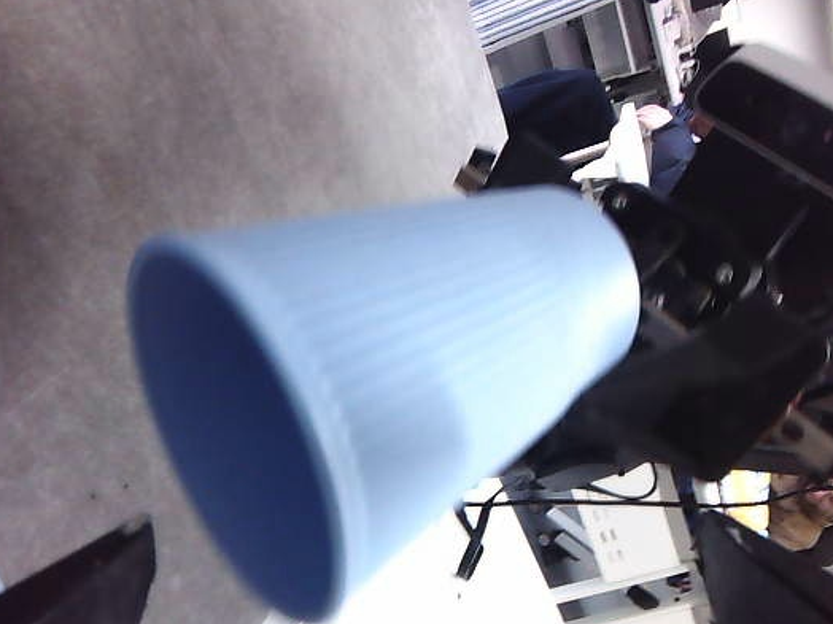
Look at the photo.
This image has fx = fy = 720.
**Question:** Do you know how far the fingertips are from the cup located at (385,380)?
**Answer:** It's 3.5 centimetres.

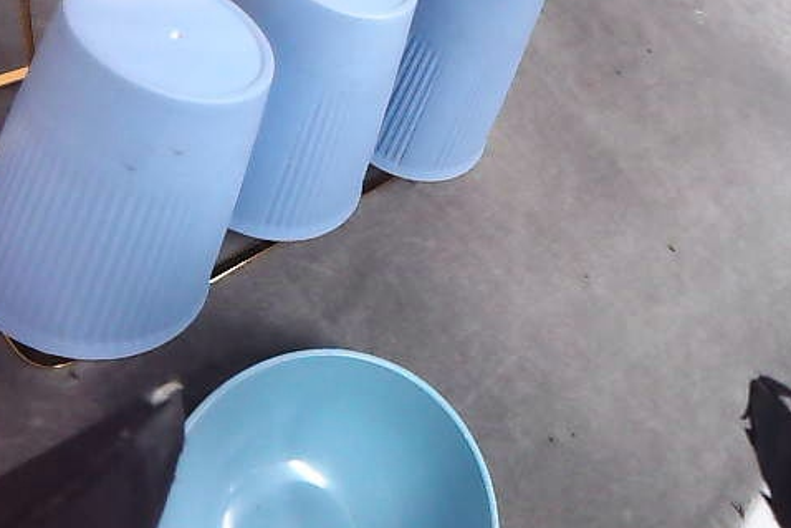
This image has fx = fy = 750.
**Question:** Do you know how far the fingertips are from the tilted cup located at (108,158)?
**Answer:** It's 13.7 centimetres.

